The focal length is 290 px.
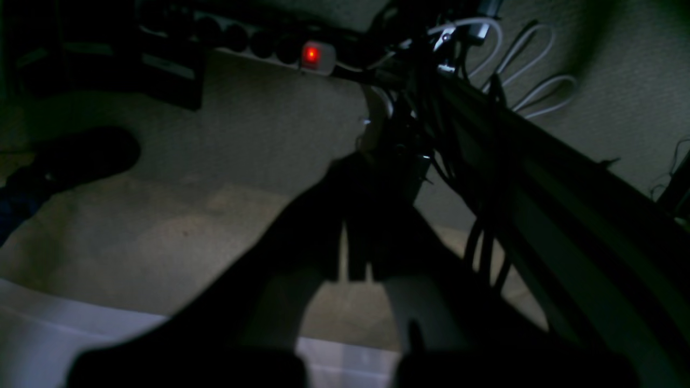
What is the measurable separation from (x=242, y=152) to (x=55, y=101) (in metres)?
0.399

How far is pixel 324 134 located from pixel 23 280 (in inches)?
44.33

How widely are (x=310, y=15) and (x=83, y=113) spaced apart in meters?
0.543

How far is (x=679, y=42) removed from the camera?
56.3 centimetres

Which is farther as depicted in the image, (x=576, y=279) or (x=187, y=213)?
(x=187, y=213)

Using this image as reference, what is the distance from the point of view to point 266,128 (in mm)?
641

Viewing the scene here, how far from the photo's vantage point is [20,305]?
0.912m

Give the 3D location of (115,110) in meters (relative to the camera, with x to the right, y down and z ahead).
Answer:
(-0.508, -0.185, 0.625)

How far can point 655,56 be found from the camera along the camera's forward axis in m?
0.578

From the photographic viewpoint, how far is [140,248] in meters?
0.837

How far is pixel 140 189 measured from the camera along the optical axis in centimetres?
73.2

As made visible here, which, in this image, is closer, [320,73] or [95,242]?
[320,73]

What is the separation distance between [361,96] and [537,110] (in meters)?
0.394

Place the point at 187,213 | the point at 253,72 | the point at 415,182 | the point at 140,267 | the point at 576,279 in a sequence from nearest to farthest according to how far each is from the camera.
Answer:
the point at 576,279 < the point at 253,72 < the point at 415,182 < the point at 187,213 < the point at 140,267

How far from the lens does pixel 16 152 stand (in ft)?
2.230

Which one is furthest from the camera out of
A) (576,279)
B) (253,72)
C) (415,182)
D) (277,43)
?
(415,182)

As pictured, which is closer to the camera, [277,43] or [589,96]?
[277,43]

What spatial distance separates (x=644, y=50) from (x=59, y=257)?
61.85 inches

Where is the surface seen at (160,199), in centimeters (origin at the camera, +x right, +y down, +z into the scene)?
(-48.8, 0.6, 74.7)

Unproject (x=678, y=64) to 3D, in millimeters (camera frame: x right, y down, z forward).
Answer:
(673, -272, 584)

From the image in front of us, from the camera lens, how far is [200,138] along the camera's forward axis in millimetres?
654

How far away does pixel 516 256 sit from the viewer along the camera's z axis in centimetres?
19.3

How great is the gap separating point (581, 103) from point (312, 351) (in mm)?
1077
